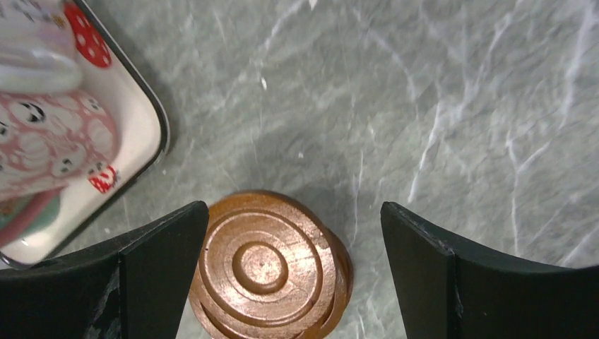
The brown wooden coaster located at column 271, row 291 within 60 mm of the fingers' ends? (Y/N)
N

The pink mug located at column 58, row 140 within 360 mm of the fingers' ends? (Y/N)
Y

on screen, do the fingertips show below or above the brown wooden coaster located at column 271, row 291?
above

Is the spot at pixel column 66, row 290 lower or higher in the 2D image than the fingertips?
lower

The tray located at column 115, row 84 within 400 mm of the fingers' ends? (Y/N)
Y

